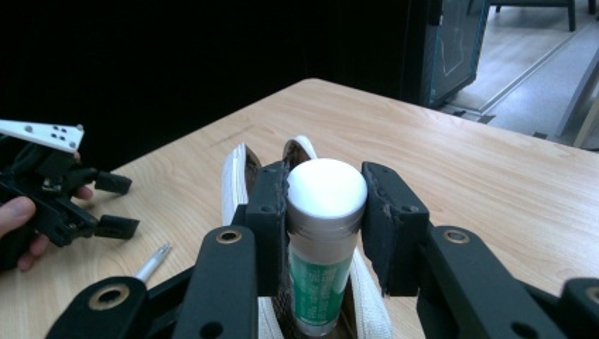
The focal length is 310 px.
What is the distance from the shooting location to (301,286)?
126 millimetres

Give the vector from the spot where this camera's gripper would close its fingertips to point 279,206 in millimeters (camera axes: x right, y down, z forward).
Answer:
(-14, 3, -35)

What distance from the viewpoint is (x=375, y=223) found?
8.6cm

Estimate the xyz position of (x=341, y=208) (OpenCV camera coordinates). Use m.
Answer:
(0.012, 0.011, 0.089)

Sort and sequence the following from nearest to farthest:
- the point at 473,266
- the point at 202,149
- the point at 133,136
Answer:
the point at 473,266, the point at 202,149, the point at 133,136

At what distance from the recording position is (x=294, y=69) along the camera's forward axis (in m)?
1.258

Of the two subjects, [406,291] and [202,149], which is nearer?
[406,291]

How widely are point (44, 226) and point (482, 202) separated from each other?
1.404 ft

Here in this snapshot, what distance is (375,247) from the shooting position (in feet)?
0.282

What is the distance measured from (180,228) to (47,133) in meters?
0.158

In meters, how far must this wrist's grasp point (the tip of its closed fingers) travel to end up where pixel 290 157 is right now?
0.192

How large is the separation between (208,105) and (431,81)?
105.6cm

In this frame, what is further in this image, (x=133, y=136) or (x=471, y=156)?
(x=133, y=136)

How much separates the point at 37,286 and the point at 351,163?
36.7 cm

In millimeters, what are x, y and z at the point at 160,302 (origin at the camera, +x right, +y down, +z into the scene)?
(-29, 28, 63)

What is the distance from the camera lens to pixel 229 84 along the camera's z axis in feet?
3.414

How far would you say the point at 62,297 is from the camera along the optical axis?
0.296 meters

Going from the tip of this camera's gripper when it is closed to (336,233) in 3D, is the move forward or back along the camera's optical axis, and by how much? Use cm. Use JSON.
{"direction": "back", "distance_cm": 2.2}

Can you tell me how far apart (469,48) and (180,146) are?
5.508ft

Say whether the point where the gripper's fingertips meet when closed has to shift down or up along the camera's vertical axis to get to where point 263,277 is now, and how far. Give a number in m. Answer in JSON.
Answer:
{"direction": "down", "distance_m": 0.021}

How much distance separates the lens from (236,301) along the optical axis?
0.052 m

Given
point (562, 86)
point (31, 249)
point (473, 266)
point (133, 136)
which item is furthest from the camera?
point (562, 86)

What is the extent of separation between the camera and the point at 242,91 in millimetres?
1089

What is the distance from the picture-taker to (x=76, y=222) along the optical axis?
0.299 metres

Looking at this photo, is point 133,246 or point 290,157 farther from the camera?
point 133,246

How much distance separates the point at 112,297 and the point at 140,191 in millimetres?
403

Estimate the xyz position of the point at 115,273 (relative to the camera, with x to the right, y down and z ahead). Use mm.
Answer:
(-187, 106, 310)
